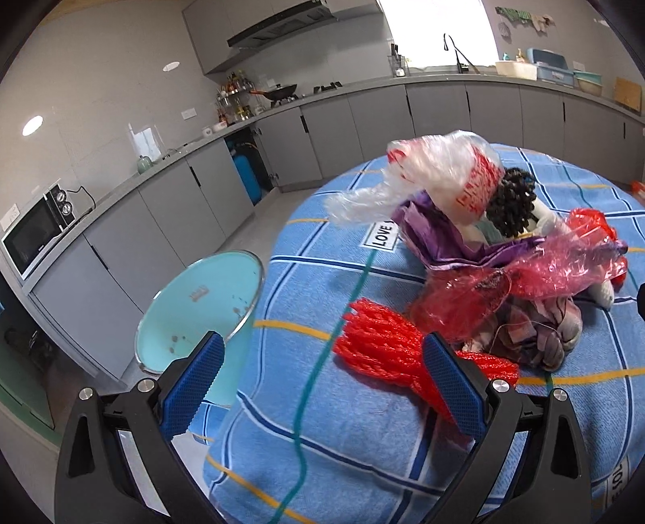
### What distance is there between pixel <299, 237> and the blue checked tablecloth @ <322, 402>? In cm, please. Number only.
20.7

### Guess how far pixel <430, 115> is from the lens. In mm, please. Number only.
1394

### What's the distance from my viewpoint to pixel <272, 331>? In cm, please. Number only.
20.2

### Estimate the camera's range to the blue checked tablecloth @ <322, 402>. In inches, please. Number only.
5.4

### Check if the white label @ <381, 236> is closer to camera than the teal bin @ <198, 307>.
yes

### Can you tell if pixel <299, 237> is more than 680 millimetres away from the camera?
no

